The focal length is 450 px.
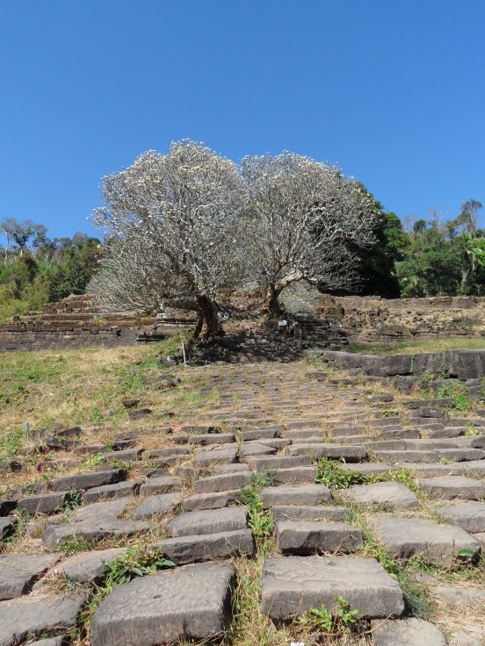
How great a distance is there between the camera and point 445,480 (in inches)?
129

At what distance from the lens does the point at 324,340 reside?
16834mm

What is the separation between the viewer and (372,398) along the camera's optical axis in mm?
6382

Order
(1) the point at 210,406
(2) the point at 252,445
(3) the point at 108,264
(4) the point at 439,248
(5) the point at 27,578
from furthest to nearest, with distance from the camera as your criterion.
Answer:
(4) the point at 439,248
(3) the point at 108,264
(1) the point at 210,406
(2) the point at 252,445
(5) the point at 27,578

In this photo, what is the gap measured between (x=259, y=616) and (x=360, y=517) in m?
1.01

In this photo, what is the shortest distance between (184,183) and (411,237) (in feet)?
124

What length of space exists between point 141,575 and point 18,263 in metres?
53.9

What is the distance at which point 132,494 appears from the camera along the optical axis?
139 inches

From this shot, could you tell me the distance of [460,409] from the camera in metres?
5.53

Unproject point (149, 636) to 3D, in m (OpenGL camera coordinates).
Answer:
(-0.37, -1.27, -1.81)

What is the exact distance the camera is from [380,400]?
6.28 meters

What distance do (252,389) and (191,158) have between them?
445 inches

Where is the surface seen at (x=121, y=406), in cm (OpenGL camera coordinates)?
(-197, -136, -727)

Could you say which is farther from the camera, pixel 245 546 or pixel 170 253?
pixel 170 253

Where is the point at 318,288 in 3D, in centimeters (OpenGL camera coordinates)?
(443, 204, -2632)

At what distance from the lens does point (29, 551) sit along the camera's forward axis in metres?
2.75

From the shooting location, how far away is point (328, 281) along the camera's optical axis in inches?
684

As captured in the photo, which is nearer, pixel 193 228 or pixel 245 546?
pixel 245 546

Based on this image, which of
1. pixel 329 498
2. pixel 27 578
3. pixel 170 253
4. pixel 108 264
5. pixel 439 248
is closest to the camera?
pixel 27 578

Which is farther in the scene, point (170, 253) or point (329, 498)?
point (170, 253)

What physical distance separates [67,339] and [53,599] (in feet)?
53.0

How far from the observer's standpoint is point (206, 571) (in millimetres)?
2200

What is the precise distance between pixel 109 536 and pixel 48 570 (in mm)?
371
